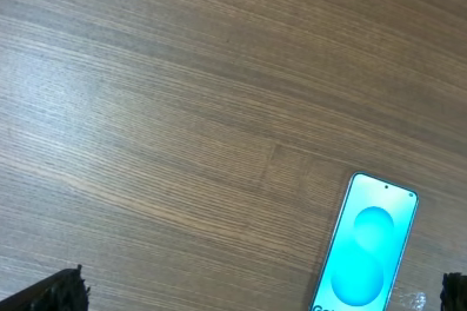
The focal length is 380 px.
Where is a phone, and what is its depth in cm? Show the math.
Position in the image: (379, 207)
Endpoints: (329, 245), (397, 266)
Apparent span = sqrt((397 - 329)^2 + (266 - 245)^2) = 71 px
Physical span: about 7.0 cm
Depth = focal length * physical span / apparent span = 380 * 7.0 / 71 = 37.5 cm
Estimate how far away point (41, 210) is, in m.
0.327
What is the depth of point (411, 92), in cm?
38.3
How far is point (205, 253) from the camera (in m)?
0.345
